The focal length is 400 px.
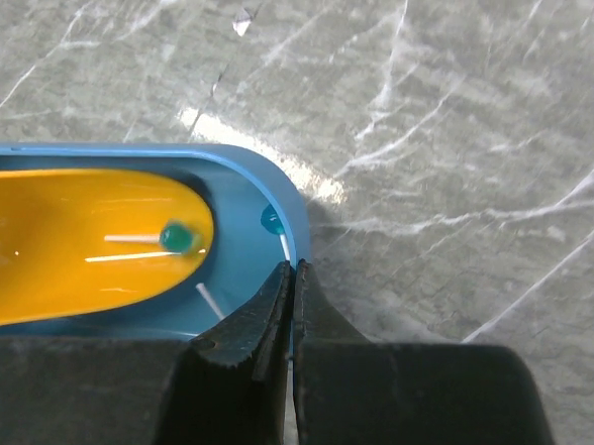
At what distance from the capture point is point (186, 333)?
0.20m

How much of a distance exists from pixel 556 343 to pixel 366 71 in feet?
0.55

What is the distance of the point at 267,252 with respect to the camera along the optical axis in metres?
0.18

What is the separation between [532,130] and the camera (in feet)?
0.64

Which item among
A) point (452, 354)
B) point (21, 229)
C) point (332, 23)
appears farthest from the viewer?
point (332, 23)

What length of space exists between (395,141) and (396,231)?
0.155 feet

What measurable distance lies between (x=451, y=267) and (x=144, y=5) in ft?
0.78

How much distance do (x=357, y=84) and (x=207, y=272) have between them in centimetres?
12.6

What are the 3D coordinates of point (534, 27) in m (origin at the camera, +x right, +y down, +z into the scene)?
(0.121, -0.099, 0.197)

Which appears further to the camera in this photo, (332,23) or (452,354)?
(332,23)

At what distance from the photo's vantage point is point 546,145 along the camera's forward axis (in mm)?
192

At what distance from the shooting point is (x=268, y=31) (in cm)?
22.7

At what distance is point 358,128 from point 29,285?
0.17 meters

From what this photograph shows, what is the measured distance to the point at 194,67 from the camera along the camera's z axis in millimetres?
235

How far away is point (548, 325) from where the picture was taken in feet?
0.61

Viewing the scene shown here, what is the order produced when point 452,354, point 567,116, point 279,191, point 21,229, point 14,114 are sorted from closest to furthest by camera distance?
1. point 452,354
2. point 279,191
3. point 21,229
4. point 567,116
5. point 14,114

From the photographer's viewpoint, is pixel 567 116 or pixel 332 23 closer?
pixel 567 116

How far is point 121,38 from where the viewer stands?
0.25 m

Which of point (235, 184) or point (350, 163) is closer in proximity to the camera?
point (235, 184)

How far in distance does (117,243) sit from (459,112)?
7.02 inches

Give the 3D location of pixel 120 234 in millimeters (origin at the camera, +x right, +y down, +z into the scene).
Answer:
(-79, 5, 180)

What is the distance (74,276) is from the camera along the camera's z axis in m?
0.18

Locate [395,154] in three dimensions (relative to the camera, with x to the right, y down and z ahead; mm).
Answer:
(52, -35, 207)
